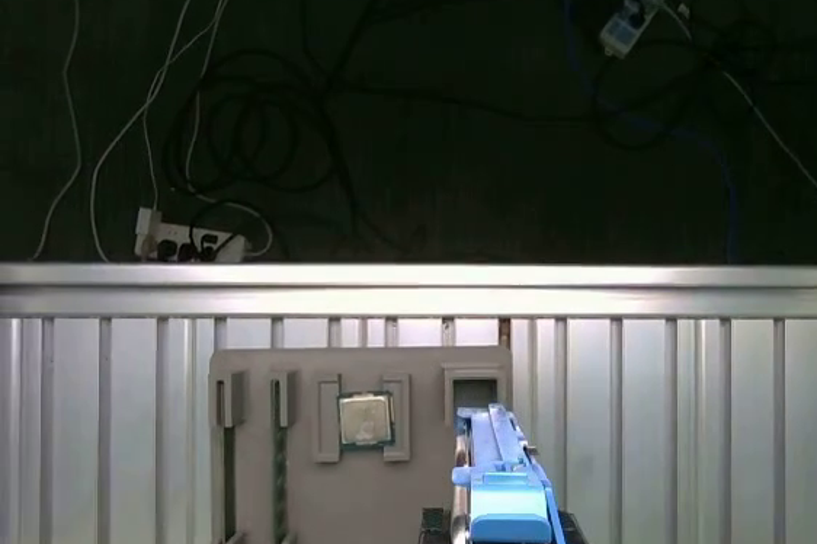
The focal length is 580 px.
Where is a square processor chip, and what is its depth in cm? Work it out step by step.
Position in the image: (365, 422)
Endpoints: (365, 393), (365, 445)
Apparent size = 445 - 393 = 52 px
Real size ≈ 3.5 cm
Distance = focal length × real size / apparent size = 580 × 3.5 / 52 = 39.0 cm
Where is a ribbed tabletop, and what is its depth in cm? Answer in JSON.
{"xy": [726, 437], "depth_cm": 41.0}
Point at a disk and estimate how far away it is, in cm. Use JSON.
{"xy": [494, 457], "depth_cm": 17.4}
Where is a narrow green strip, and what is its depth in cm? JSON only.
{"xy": [279, 463], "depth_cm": 38.2}
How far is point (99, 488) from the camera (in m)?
0.40
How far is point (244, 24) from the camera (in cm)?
123.1
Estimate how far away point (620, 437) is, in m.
0.41
